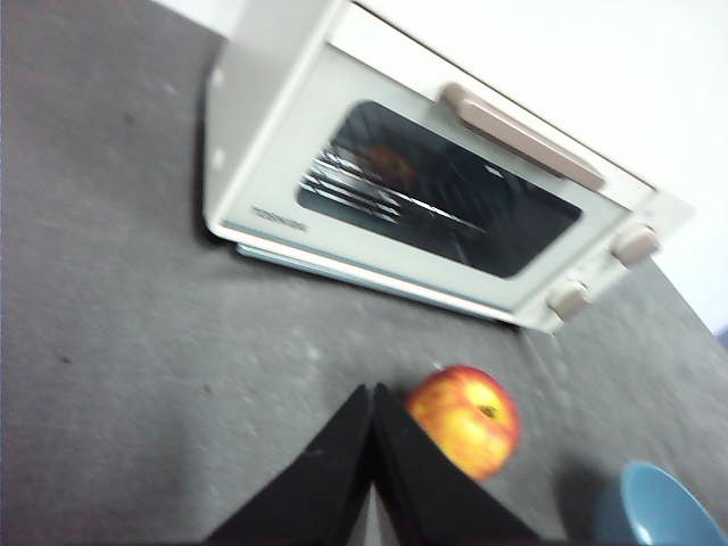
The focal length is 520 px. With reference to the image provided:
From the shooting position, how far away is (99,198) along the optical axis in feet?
1.157

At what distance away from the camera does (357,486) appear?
0.095 m

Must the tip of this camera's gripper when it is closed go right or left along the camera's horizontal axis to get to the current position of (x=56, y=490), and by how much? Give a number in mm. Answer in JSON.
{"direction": "left", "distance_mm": 139}

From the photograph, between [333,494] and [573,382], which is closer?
[333,494]

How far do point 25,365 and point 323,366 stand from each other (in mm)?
176

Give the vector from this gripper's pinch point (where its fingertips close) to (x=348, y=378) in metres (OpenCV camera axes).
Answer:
(-0.018, 0.046, 0.248)

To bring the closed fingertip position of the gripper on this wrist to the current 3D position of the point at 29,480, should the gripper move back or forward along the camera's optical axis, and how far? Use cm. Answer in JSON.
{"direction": "forward", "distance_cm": 9.9}

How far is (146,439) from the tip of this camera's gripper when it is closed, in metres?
0.189

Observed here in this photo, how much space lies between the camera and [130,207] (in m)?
0.363

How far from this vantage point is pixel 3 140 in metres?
0.340

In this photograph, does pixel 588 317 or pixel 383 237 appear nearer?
pixel 383 237

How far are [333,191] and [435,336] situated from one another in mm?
184

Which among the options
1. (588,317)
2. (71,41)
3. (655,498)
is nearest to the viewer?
(655,498)

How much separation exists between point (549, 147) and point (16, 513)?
1.088ft

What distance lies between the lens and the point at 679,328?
3.013ft

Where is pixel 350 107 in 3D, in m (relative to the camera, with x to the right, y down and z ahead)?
(-0.013, -0.098, 0.305)

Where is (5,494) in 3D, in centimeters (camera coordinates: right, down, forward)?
(-15.3, 9.2, 21.4)

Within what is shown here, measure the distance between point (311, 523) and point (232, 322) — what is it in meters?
0.288

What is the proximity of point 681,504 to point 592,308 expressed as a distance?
354mm

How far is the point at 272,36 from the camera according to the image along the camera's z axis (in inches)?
12.88

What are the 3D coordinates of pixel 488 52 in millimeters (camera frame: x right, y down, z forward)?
(69, -132, 311)

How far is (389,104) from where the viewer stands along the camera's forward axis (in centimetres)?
30.8

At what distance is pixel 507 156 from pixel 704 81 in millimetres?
542

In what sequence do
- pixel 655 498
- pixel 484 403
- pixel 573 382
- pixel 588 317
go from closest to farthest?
pixel 484 403, pixel 655 498, pixel 573 382, pixel 588 317

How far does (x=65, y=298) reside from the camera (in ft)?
0.949

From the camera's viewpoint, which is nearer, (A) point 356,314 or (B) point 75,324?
(B) point 75,324

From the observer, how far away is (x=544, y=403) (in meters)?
0.498
